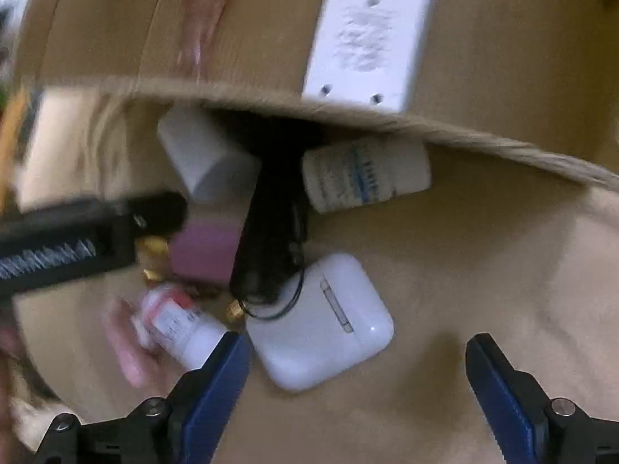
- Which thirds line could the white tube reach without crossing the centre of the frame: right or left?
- Left
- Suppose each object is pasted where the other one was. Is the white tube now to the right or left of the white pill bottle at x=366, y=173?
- Right
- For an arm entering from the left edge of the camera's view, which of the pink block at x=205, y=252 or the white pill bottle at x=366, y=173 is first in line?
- The pink block
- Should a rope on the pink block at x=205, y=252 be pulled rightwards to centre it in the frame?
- Yes
